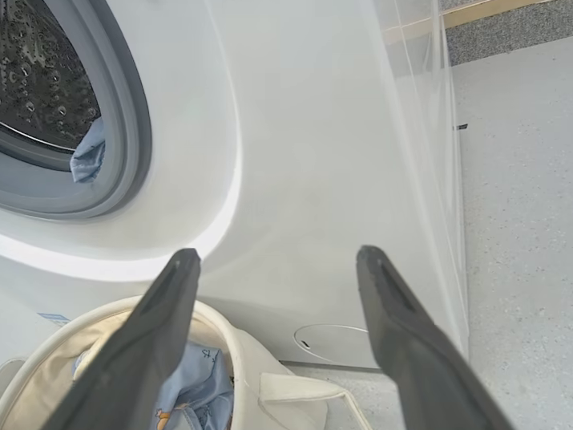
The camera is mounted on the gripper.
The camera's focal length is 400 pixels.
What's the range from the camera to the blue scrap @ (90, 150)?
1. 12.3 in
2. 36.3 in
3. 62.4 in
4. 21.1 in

1.

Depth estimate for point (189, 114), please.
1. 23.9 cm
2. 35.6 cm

1.

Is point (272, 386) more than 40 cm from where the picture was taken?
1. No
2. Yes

1.

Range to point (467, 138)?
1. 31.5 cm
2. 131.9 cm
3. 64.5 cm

3.

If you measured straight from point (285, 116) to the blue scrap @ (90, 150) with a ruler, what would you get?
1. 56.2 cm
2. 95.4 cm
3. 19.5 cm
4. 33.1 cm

3.

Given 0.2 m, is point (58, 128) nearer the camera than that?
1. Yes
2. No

2.

